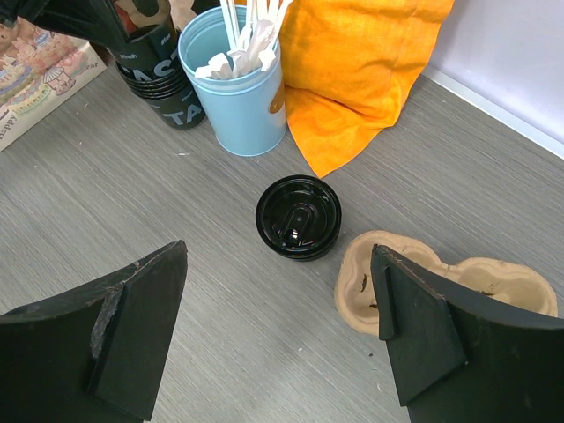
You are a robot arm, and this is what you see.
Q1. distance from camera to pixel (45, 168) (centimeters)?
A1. 50.4 cm

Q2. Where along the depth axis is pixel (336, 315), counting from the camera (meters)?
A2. 0.410 m

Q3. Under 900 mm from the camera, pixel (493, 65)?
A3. Yes

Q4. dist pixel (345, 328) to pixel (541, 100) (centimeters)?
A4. 40.3 cm

